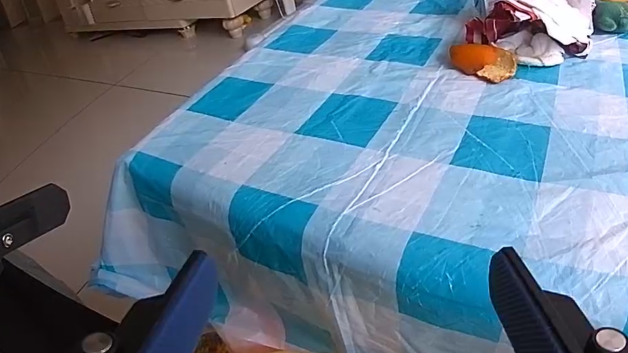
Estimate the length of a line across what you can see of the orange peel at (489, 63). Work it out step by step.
Real span ≈ 5.5 cm
Opposite edges: (450, 48), (515, 73)
Span in pixels = √((515 − 450)² + (73 − 48)²) = 70 px
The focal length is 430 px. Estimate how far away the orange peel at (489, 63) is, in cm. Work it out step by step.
Distance = focal length × real span ÷ span in pixels = 430 × 5.5 ÷ 70 = 33.8 cm
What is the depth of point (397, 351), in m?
0.240
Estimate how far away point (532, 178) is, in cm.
22.6
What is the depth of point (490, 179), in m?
0.231
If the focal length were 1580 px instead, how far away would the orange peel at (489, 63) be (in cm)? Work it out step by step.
Distance = focal length × real span ÷ span in pixels = 1580 × 5.5 ÷ 70 = 124.1 cm
